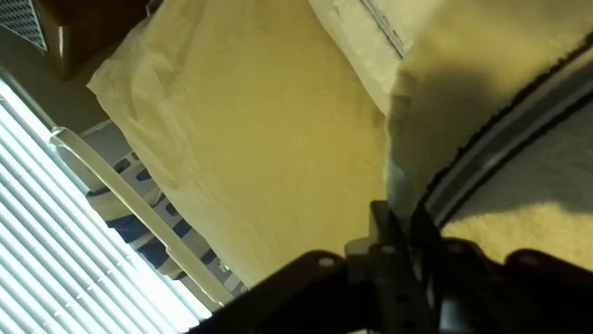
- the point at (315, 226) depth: 435 mm
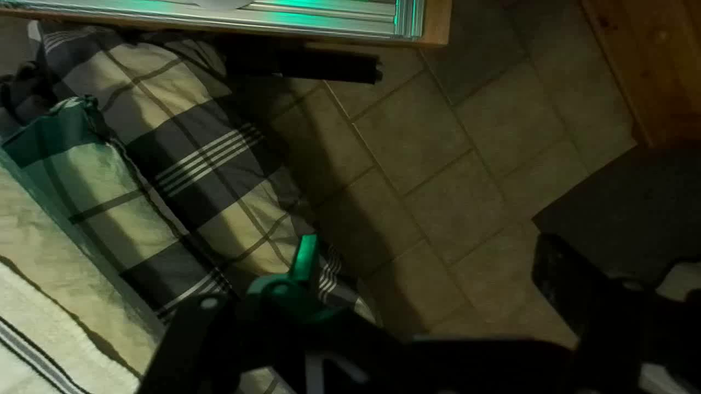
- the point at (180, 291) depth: 508 mm
